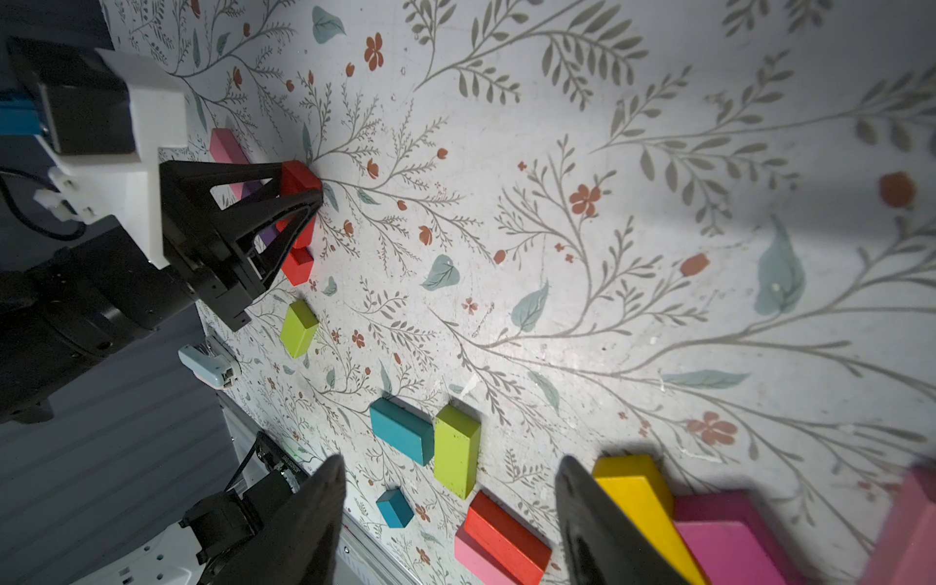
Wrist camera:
[INFO] the long red block at [492, 527] distance from viewpoint: 0.23 m
[INFO] lateral correction for the long red block at [492, 527]: Right
[INFO] the pink block at [736, 549] vertical offset from gripper line, tool frame: Down 0.06 m
[INFO] side shift to align with the pink block at [736, 549]: Right 0.12 m
